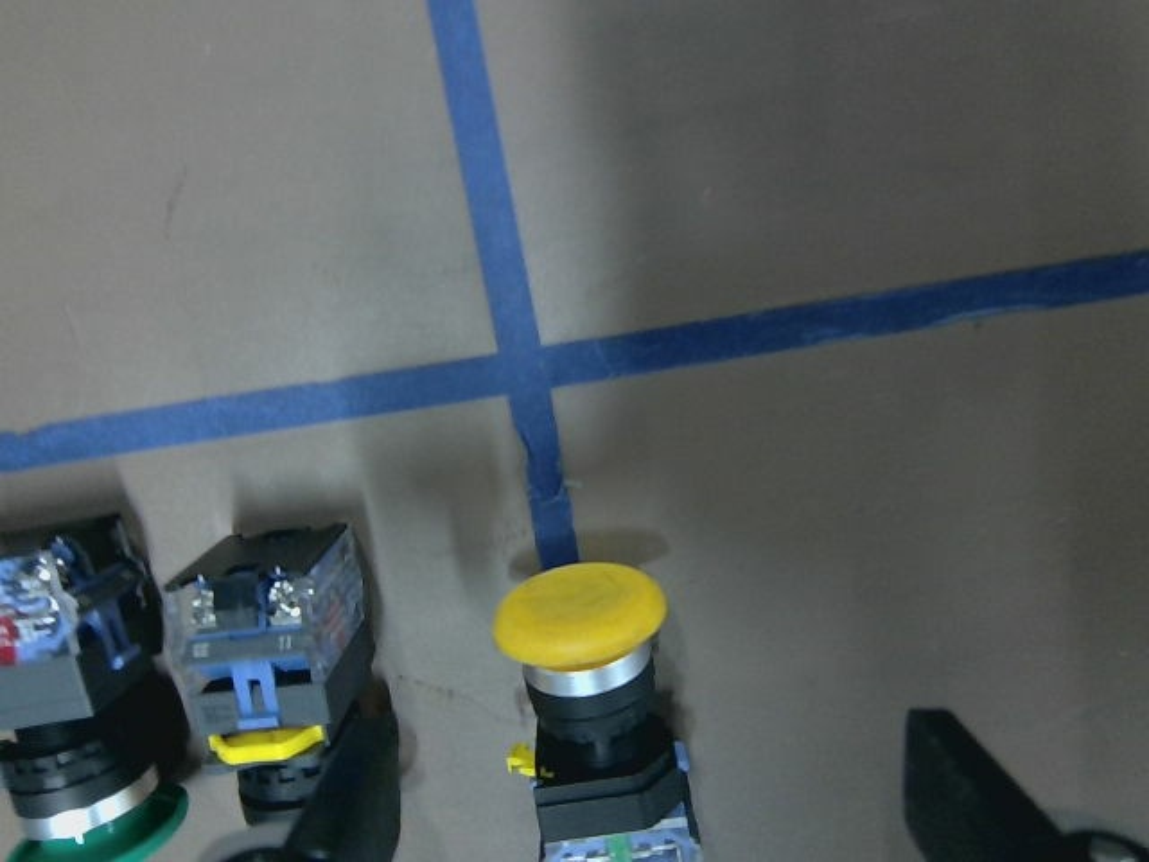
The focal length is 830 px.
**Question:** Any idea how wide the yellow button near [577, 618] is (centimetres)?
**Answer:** 3.7 cm

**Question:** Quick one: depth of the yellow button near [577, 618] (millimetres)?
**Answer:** 176 mm

